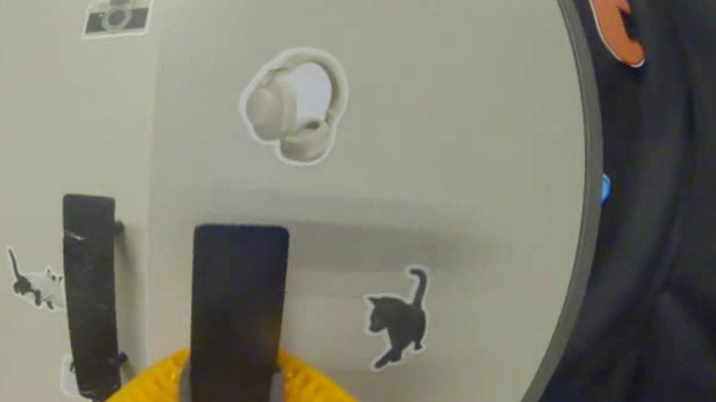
(1) depth of the spot at pixel (x=254, y=138)
Give it in cm. Tell me briefly.
Solution: Around 15.7 cm.
(2) depth of the spot at pixel (x=70, y=165)
Give it in cm. Tell me briefly.
Solution: Around 17.7 cm.
(3) depth of the spot at pixel (x=217, y=281)
Give it in cm. Tell me briefly.
Solution: Around 11.4 cm.
